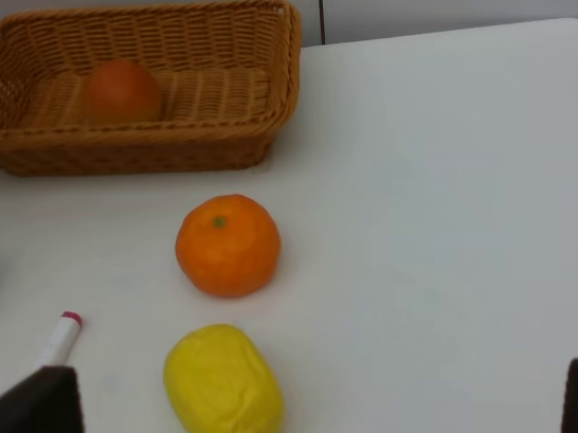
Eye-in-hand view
### How far the fingers are from the marker in mm?
About 349 millimetres.

### How far the fingers are from the lemon in mm?
About 238 millimetres.

### How far the fingers are from the orange-coloured fruit at 227,249 in mm?
About 300 millimetres.

